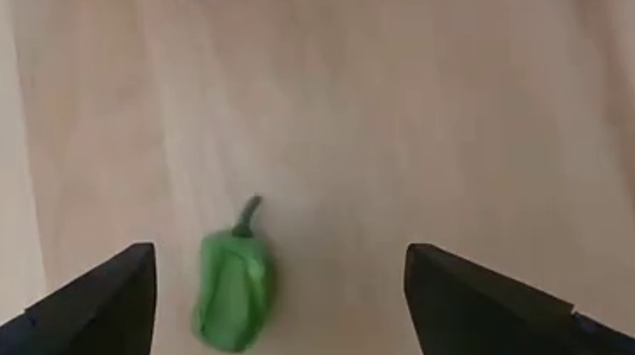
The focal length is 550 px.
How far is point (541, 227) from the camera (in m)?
0.167
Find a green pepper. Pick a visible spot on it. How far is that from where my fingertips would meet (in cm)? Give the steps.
Where the fingertips would meet: at (287, 277), depth ~ 11.0 cm
Green pepper: at (236, 288), depth ~ 15.6 cm
Forward = object depth - fingertip depth = 15.6 - 11.0 = 4.6 cm
Right of the fingertips ~ -1.0 cm
Down from the fingertips ~ 1.1 cm
Straight-line distance = sqrt(forward**2 + right**2 + down**2) = sqrt(4.6**2 + (-1.0)**2 + 1.1**2) = 4.8 cm
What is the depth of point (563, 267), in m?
0.165
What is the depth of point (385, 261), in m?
0.172
